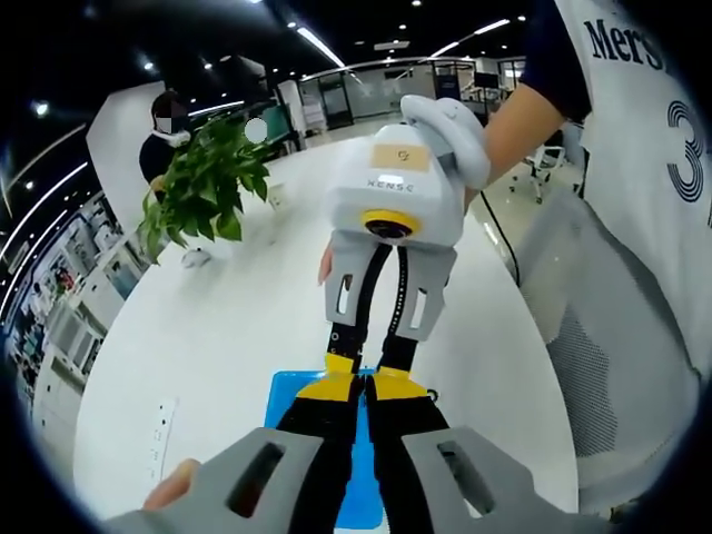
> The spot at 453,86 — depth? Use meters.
~3.977 m
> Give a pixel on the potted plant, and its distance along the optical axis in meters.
206,184, 0.365 m
